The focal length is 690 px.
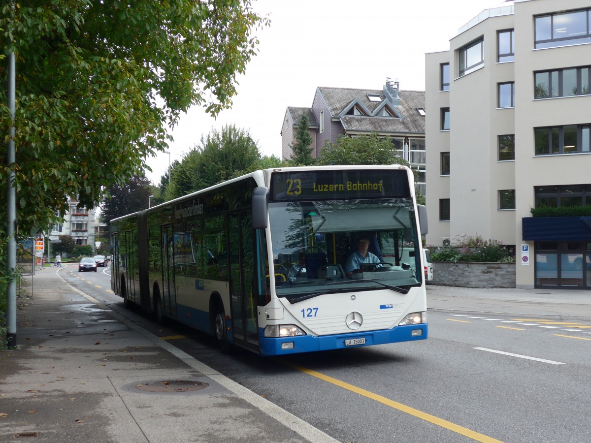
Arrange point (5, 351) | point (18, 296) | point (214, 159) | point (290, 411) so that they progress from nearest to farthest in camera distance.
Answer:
point (290, 411), point (5, 351), point (18, 296), point (214, 159)

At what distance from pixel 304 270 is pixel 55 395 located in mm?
3300

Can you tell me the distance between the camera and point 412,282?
30.8ft

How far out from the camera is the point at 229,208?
10219 mm

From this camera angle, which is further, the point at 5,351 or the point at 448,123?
the point at 448,123

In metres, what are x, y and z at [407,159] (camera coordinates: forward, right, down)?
(60.62, 9.83, -5.49)

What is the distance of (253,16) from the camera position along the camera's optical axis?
15.3 meters

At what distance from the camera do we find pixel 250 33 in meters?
15.4

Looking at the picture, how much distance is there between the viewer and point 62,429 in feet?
19.6

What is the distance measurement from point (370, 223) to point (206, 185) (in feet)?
138

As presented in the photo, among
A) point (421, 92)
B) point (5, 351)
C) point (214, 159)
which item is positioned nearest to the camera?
point (5, 351)

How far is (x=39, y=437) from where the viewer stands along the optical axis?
5.69m

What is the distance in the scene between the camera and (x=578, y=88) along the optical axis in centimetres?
3150

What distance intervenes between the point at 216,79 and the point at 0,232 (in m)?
6.37

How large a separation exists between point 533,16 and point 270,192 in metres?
27.7

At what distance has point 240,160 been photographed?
51281mm

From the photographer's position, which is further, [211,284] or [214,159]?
[214,159]

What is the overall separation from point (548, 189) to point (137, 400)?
93.7ft

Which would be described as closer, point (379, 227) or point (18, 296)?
point (379, 227)

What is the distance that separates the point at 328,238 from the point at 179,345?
186 inches

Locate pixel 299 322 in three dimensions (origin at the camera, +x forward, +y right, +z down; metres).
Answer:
(8.77, 0.05, 1.28)

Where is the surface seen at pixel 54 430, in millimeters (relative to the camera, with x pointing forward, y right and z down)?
(5926, -2076, 1800)

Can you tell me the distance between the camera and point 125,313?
1991cm
